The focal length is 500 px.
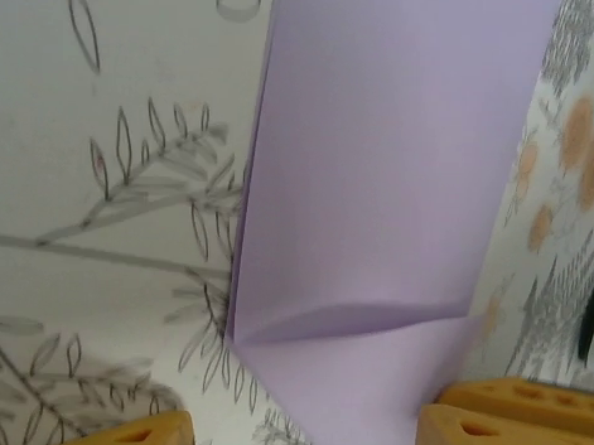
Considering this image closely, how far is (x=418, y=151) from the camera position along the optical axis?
0.400 feet

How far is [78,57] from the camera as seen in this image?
0.209 feet

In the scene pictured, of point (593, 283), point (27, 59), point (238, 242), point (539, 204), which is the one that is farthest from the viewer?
point (593, 283)

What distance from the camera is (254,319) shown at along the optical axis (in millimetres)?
98

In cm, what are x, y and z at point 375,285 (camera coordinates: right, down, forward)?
(2.0, 1.6, 12.4)

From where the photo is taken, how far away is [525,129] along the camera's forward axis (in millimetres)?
161

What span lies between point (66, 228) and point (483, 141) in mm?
117

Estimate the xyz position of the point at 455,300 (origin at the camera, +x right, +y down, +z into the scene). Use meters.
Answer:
(0.051, 0.025, 0.159)

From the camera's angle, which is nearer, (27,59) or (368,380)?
(27,59)

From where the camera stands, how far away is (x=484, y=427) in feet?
0.258

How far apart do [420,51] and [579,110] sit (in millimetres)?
111

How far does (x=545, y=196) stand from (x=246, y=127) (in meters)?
0.146

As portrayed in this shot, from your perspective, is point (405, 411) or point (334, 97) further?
point (405, 411)

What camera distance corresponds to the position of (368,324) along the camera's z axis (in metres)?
0.127

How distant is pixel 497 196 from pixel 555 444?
10.1cm

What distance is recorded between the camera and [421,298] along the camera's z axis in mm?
143

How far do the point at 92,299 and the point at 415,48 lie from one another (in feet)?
0.276

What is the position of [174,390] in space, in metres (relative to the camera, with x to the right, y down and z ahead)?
(-0.022, 0.030, 0.088)

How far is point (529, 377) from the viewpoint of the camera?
0.791ft

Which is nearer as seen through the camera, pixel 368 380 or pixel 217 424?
pixel 217 424

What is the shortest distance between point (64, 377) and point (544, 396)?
0.487ft

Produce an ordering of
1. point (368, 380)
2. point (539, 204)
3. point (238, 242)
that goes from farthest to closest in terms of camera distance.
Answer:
point (539, 204), point (368, 380), point (238, 242)

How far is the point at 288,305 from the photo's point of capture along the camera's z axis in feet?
0.341
